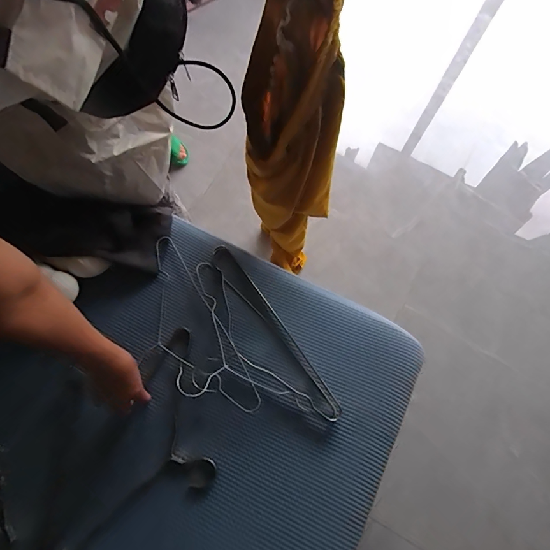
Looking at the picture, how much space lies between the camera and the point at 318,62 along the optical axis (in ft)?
1.600

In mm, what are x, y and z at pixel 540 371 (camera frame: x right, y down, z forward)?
(827, 301, 1107)

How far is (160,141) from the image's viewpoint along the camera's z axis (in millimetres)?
672

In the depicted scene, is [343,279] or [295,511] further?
[343,279]

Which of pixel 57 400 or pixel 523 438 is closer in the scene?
pixel 57 400

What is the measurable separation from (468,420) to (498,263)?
544 mm

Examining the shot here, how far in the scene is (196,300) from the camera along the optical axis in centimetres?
72.0

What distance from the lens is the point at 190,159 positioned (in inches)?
51.60

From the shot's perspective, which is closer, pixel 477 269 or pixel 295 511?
pixel 295 511

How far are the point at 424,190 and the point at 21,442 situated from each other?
1.417 meters

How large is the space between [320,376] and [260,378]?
4.48 inches

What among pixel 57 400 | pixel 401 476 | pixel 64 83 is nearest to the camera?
pixel 64 83

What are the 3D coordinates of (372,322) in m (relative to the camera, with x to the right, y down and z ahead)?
(0.199, 0.096, 0.726)

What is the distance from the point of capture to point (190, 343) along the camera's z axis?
699mm

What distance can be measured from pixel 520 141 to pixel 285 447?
2.512 meters

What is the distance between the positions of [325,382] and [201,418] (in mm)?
238

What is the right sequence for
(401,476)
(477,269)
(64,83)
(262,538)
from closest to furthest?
(64,83) < (262,538) < (401,476) < (477,269)

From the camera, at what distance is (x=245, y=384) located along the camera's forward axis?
66.7 cm

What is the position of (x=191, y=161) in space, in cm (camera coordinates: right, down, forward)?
(-30.9, -42.1, 130.9)

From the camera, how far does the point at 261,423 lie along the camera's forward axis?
2.179 feet

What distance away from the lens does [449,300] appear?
1.193 meters

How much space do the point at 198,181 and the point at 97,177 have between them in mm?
691

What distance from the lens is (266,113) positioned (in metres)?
0.651
